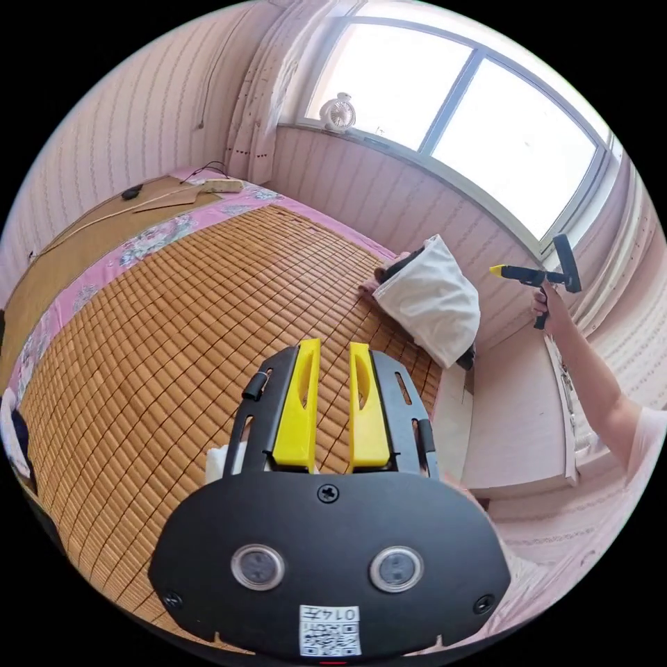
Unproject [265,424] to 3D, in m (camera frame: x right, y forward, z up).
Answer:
(-0.027, 0.070, -0.033)

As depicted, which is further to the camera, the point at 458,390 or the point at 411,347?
the point at 458,390

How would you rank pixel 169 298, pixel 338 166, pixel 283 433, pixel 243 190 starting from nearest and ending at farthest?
pixel 283 433, pixel 169 298, pixel 243 190, pixel 338 166

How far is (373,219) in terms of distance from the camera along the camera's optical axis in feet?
3.747

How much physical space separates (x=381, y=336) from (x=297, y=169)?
1.466m

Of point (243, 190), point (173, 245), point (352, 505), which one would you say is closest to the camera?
point (352, 505)

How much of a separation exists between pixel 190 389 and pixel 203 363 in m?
0.055

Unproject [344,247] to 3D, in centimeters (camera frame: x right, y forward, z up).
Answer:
(3.3, 66.3, 33.7)

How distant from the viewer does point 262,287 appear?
453 millimetres

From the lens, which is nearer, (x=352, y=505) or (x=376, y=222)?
(x=352, y=505)

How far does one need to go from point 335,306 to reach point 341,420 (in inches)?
10.90

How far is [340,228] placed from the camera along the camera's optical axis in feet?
2.431

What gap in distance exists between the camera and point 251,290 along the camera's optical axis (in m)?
0.438

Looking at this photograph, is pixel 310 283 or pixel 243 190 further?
pixel 243 190

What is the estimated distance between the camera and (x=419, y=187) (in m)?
0.875

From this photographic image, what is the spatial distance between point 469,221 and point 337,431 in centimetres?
126.3

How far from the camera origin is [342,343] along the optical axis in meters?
0.432

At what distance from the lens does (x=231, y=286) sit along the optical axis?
0.425 m

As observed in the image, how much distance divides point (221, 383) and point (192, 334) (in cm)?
12.6

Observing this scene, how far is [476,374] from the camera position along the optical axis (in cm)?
133.4

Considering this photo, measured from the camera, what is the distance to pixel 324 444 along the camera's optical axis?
308 mm

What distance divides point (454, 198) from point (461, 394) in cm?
131.1

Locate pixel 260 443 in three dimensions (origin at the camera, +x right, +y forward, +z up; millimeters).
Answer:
(-28, 63, -38)
